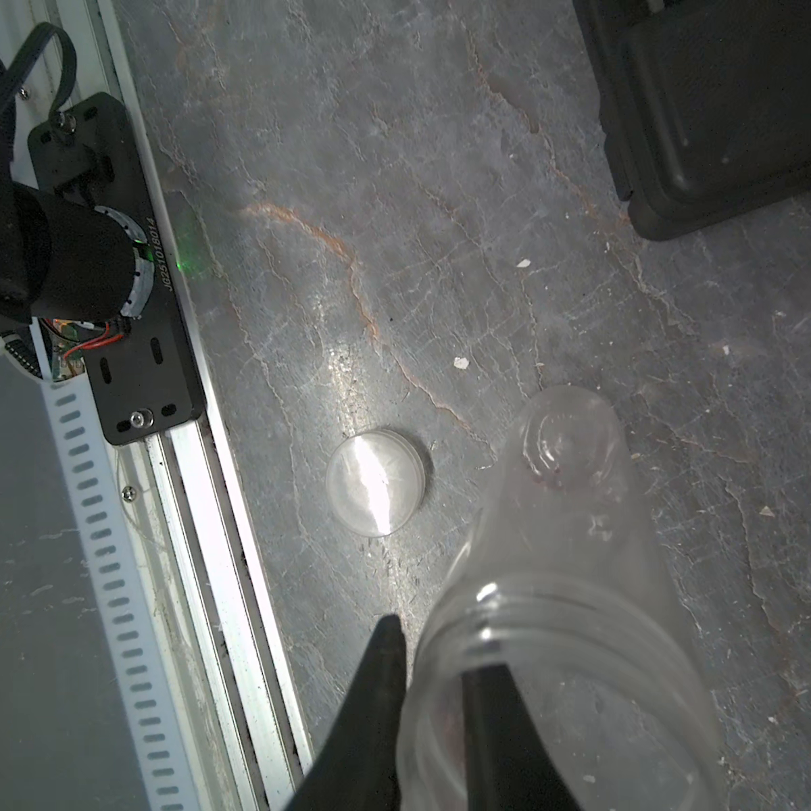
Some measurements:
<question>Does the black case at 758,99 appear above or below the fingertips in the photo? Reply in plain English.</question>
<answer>The black case at 758,99 appears above the fingertips in the photo.</answer>
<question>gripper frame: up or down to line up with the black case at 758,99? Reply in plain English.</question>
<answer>In the gripper frame, pointing straight at the black case at 758,99 requires the gripper to move up.</answer>
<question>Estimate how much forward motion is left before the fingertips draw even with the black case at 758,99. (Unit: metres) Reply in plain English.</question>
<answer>Ignoring sideways offset, the black case at 758,99 is ahead of the fingertips along the approach axis by 0.126 m.</answer>
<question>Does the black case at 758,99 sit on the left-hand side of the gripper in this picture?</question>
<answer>No</answer>
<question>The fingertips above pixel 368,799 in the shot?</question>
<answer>Yes.</answer>
